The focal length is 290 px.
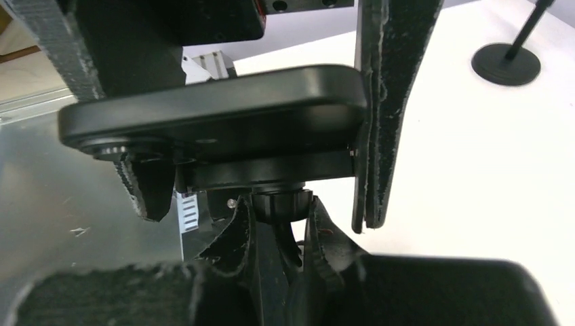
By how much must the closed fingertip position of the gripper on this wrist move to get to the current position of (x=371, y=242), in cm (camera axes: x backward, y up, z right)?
(-23.7, -8.4, 11.2)

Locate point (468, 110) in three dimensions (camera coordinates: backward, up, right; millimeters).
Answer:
(-509, 97, 316)

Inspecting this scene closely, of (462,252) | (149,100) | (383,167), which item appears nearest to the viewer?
(149,100)

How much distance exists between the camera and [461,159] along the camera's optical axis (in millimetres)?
452

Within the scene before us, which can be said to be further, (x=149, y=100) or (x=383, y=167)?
(x=383, y=167)

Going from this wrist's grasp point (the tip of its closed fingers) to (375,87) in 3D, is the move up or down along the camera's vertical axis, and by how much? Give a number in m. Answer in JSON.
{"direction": "up", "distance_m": 0.037}

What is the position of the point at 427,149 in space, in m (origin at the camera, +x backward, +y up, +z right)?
(-0.466, 0.026, 0.223)

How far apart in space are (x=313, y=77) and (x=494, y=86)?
2.059 ft

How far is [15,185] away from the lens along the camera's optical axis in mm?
487

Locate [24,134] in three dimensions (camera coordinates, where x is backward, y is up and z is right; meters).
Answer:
(-0.555, 0.060, -0.504)

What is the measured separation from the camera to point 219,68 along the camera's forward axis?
60.8 cm

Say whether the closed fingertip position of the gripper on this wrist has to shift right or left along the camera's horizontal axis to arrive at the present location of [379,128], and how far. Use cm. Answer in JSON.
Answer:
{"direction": "right", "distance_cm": 2.5}

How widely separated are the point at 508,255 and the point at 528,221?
0.063 metres

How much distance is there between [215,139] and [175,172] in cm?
4.4

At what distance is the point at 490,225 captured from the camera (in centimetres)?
38.8

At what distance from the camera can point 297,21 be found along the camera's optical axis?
65.8 cm

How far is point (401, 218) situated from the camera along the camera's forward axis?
0.403 m

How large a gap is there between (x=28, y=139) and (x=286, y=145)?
0.669 meters

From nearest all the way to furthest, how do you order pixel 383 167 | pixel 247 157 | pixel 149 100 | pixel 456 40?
pixel 149 100, pixel 383 167, pixel 247 157, pixel 456 40

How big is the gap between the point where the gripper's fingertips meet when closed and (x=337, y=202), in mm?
287

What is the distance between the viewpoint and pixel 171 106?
0.198ft

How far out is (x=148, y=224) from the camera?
16.84 inches

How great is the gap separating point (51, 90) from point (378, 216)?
0.766 m

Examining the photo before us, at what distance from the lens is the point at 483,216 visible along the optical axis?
1.298ft

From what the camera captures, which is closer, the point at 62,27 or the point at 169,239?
the point at 62,27

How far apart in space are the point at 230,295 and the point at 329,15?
71.7 centimetres

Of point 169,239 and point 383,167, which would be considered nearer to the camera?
point 383,167
